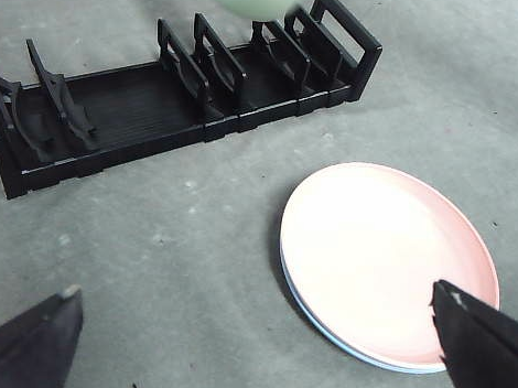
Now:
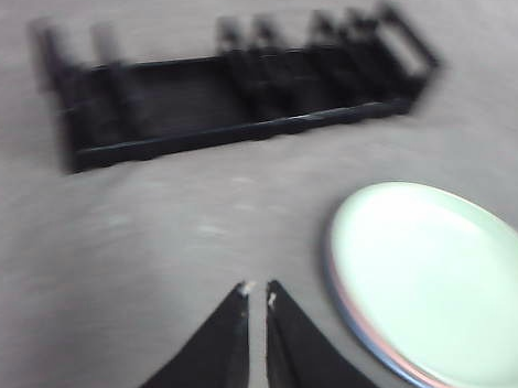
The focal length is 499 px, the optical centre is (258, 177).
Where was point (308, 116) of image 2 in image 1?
[256, 112]
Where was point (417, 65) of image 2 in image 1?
[362, 52]
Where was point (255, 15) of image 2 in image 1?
[197, 15]
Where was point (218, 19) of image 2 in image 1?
[160, 21]
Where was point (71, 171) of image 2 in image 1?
[14, 194]
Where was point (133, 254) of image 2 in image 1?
[85, 272]
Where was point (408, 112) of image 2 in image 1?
[354, 99]
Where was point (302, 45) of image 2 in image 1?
[248, 41]
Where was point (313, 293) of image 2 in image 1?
[270, 291]
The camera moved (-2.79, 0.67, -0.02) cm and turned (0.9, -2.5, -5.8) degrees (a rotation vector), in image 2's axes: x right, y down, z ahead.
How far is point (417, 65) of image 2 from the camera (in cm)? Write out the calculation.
Same point in image 1: (362, 52)
Lens distortion: small
Without the rotation = (362, 52) rotated by (-0.9, 2.5, 5.8) degrees = (396, 71)
Shift in x = 396 - 417 = -21 px
Pixels from centre = 396 - 258 = 138 px
Depth = (focal length · move right - pixels from centre · move ahead) / shift = (499 · (-2.79) - 138 · (-0.02)) / (-21) = (-1392.21 - (-2.76)) / (-21) = -1389.45 / (-21) = 66.2 cm
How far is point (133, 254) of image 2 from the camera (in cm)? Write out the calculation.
Same point in image 1: (85, 272)
Lens distortion: small
Without the rotation = (85, 272) rotated by (-0.9, 2.5, 5.8) degrees = (100, 262)
Shift in x = 100 - 133 = -33 px
Pixels from centre = 100 - 258 = -158 px
Depth = (focal length · move right - pixels from centre · move ahead) / shift = (499 · (-2.79) - (-158) · (-0.02)) / (-33) = (-1392.21 - 3.16) / (-33) = -1395.37 / (-33) = 42.3 cm
